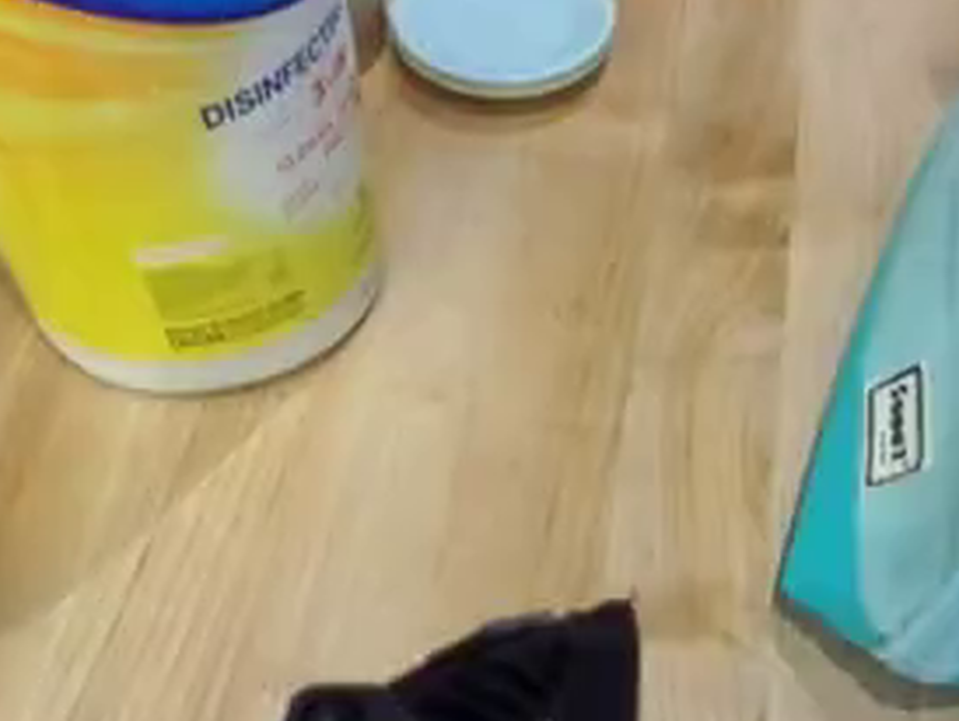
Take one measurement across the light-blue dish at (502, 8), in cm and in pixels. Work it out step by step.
Actual size: about 7.8 cm
Opposite edges: (390, 21), (614, 21)
Size in the image = 614 - 390 = 224 px
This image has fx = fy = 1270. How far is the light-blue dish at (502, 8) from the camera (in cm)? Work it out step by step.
Distance from the camera = focal length * actual size / size in the image = 1270 * 7.8 / 224 = 44.2 cm
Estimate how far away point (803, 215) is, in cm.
42.7
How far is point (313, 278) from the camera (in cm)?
35.6
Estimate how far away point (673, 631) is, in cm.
34.3
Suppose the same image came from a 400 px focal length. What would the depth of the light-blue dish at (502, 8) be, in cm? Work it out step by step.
Distance from the camera = focal length * actual size / size in the image = 400 * 7.8 / 224 = 13.9 cm
